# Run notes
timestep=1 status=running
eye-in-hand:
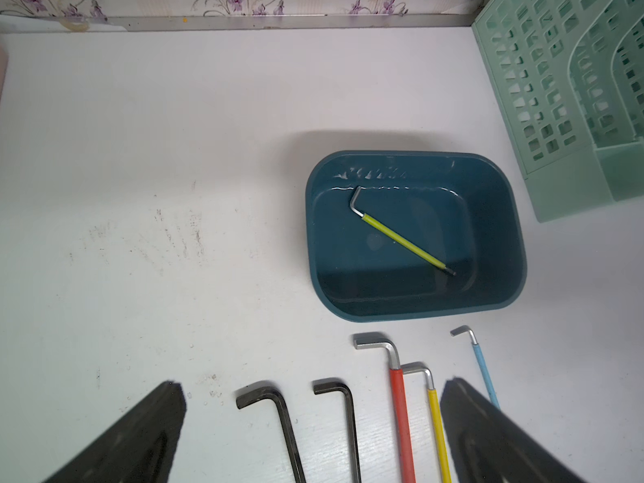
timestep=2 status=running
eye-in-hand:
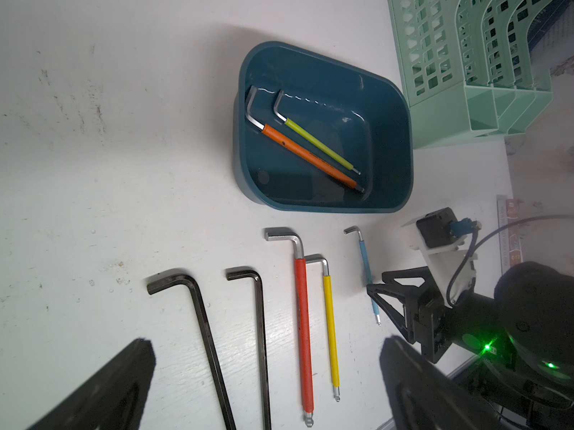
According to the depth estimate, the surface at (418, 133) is 17.4 inches from the camera.
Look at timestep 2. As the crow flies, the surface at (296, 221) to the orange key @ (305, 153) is 3.4 inches.
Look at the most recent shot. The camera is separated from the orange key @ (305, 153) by 12.7 inches.
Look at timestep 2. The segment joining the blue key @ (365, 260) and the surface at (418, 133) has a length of 9.3 inches.
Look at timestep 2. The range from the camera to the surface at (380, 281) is 15.4 inches.
